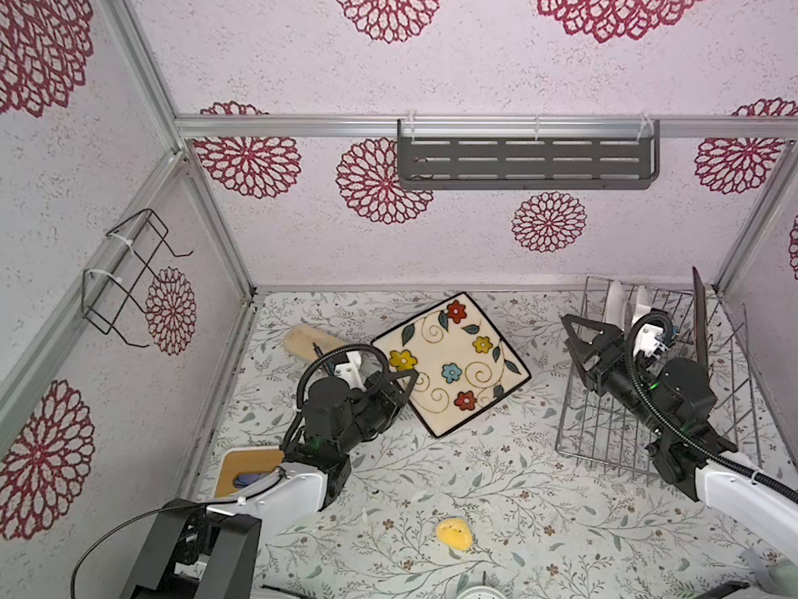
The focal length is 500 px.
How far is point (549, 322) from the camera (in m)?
1.179
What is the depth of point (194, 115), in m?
0.929
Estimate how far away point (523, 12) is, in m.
0.812
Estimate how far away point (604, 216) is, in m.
1.128
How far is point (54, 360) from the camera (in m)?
0.650
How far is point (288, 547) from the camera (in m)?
0.849
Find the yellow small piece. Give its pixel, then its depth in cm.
(454, 531), 84.3 cm
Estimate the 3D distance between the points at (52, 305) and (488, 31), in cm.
77.3
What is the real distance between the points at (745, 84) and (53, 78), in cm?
109.2
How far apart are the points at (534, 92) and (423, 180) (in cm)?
27.8
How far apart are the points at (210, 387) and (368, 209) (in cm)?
52.7
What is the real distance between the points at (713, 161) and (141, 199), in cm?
108.5
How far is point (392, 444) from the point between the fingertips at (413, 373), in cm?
19.1
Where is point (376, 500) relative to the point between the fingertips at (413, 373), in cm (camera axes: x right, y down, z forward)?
-7.1, 23.2, 3.9
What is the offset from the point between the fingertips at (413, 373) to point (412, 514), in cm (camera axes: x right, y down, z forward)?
-0.5, 25.2, 2.4
